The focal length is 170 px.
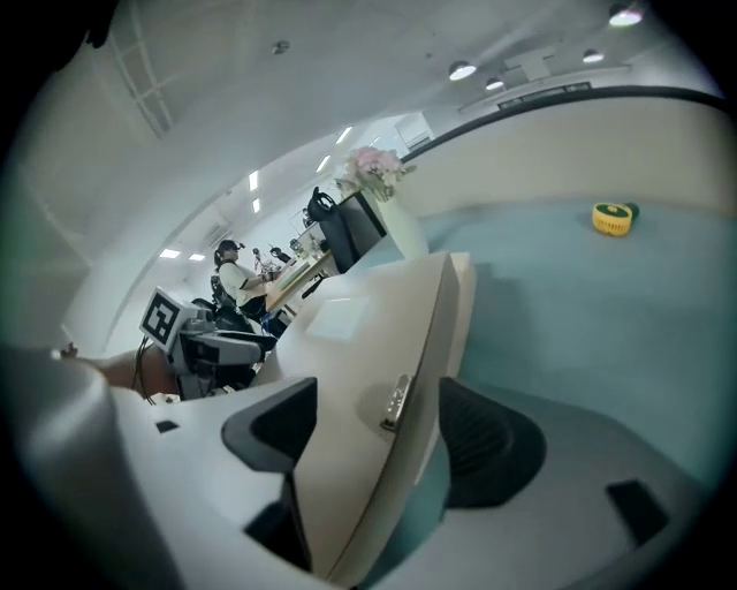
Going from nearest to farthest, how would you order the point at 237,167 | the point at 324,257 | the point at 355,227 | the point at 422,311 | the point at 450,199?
the point at 422,311 < the point at 450,199 < the point at 355,227 < the point at 324,257 < the point at 237,167

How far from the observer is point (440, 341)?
151mm

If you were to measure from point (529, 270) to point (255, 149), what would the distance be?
3.065 meters

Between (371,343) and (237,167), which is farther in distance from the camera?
(237,167)

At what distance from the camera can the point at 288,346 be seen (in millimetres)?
243

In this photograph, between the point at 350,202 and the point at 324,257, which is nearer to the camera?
the point at 350,202

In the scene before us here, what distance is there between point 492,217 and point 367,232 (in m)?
0.730

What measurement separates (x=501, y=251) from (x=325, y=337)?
0.360 m

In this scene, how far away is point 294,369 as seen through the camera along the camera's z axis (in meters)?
0.191

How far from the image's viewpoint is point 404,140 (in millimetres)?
4263

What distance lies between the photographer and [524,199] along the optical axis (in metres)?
0.379

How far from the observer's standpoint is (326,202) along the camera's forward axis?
884mm

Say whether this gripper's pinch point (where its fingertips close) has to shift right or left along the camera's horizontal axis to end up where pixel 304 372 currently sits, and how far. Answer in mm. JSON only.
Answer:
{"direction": "left", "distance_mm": 74}

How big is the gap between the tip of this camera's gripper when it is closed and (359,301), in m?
0.123

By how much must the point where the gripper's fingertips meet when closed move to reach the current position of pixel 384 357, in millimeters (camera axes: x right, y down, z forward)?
(13, 2, 32)

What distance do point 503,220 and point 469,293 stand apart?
0.945 feet

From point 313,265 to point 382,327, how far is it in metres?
1.267

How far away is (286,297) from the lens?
3.932 ft

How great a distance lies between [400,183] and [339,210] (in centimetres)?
32.7

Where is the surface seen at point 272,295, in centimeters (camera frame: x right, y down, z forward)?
(-89.8, 3.5, 135.3)

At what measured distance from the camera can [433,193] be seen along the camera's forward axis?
0.584 m

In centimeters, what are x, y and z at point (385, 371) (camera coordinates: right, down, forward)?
(0.7, 6.3, 12.8)

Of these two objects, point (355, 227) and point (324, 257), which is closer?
point (355, 227)

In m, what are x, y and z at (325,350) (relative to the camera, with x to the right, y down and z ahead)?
(-0.058, 0.067, 0.186)

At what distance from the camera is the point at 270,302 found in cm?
123.7

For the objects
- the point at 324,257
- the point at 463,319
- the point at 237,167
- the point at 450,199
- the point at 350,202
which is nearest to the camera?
the point at 463,319

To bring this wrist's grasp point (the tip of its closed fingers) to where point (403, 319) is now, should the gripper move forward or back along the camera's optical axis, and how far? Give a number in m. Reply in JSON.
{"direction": "forward", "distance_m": 0.051}
